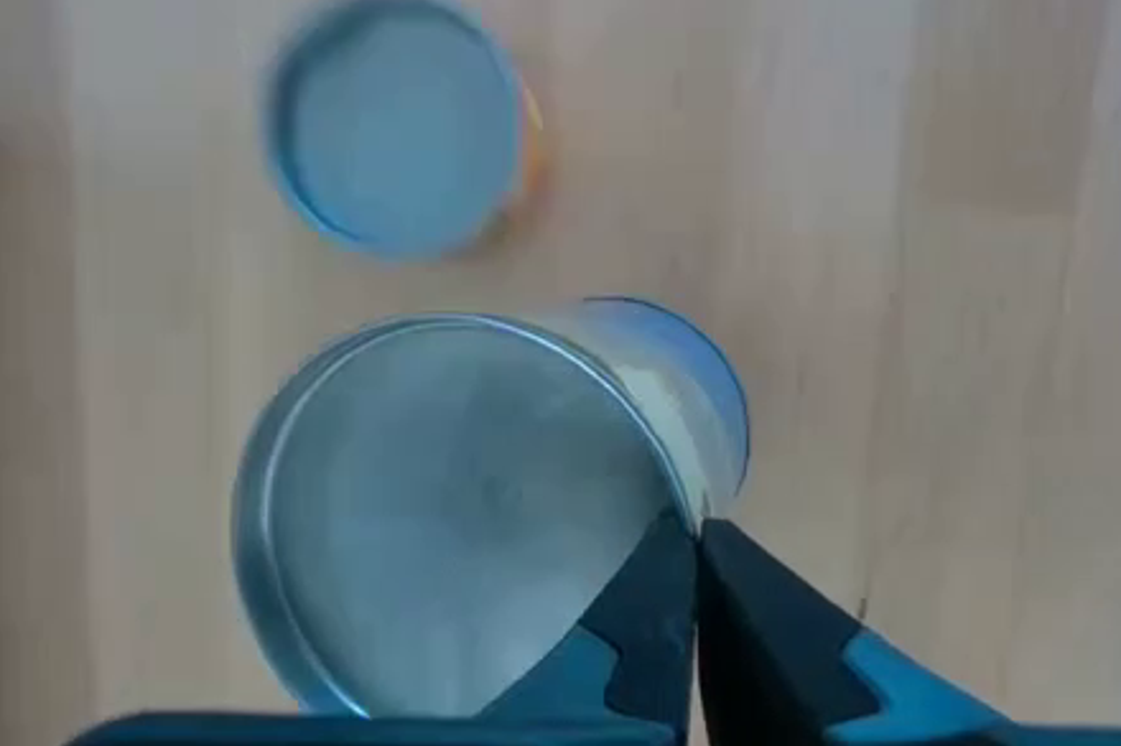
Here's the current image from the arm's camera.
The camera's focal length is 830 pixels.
1. How far does the can seen at 403,115 lie from the point of view of this shot?
A. 19.9 cm
B. 11.4 cm
A
2. How much jaw opening does the can seen at 403,115 require?
A. 6.4 cm
B. 11.4 cm
A
